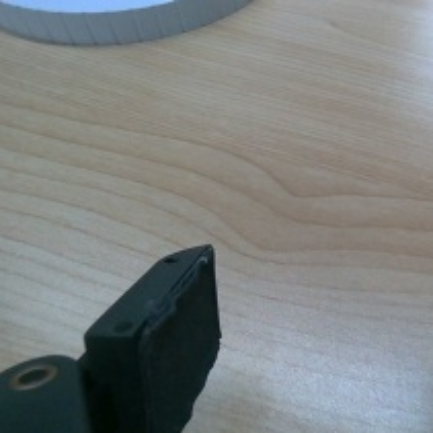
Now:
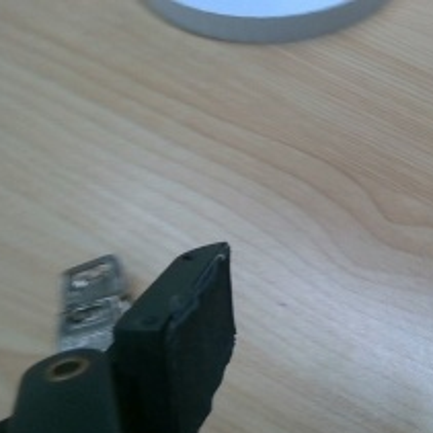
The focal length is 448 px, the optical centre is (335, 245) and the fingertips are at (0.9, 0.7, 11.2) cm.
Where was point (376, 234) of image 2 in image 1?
[282, 212]
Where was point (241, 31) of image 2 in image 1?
[102, 31]
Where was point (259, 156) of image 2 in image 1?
[133, 153]
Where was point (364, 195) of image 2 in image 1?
[262, 174]
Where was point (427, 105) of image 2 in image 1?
[320, 77]
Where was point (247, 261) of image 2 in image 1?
[124, 267]
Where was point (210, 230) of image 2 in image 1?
[76, 241]
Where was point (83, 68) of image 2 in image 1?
out of view
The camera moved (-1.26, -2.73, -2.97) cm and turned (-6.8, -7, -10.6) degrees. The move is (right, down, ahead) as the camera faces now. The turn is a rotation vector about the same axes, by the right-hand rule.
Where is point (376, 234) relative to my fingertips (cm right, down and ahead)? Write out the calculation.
In image 1: (282, 212)
Lens distortion: small
Corrected for the turn = (282, 212) rotated by (6.8, 7, 10.6) degrees = (348, 154)
Disparity in y = 154 − 234 = -80 px
Pixels from centre = 154 − 245 = -91 px
Depth = (focal length × move down − pixels from centre × move ahead) ÷ disparity = (448 × (-2.73) − (-91) × (-2.97)) ÷ (-80) = (-1223.04 − 270.27) ÷ (-80) = -1493.31 ÷ (-80) = 18.7 cm
Right of the camera = (x − centre x) × depth ÷ focal length = (376 − 335) × 18.7 ÷ 448 = 1.7 cm
Down from the camera = (y − centre y) × depth ÷ focal length = (234 − 245) × 18.7 ÷ 448 = -0.5 cm
From the fingertips = (right, down, depth) − fingertips = (1.7, -0.5, 18.7) − (0.9, 0.7, 11.2) = (0.8, -1.2, 7.5) cm
If I closed now, would that point be between the fingertips? no
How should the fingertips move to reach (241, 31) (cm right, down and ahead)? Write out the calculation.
In image 1: (102, 31)
Lens distortion: small
Corrected for the turn = (102, 31) rotated by (6.8, 7, 10.6) degrees = (202, -61)
Disparity in y = -61 − 31 = -92 px
Pixels from centre = -61 − 245 = -306 px
Depth = (focal length × move down − pixels from centre × move ahead) ÷ disparity = (448 × (-2.73) − (-306) × (-2.97)) ÷ (-92) = (-1223.04 − 908.82) ÷ (-92) = -2131.86 ÷ (-92) = 23.2 cm
Right of the camera = (x − centre x) × depth ÷ focal length = (241 − 335) × 23.2 ÷ 448 = -4.9 cm
Down from the camera = (y − centre y) × depth ÷ focal length = (31 − 245) × 23.2 ÷ 448 = -11.1 cm
From the fingertips = (right, down, depth) − fingertips = (-4.9, -11.1, 23.2) − (0.9, 0.7, 11.2) = (-5.8, -11.8, 12.0) cm
If I closed now, would that point be between the fingertips? no
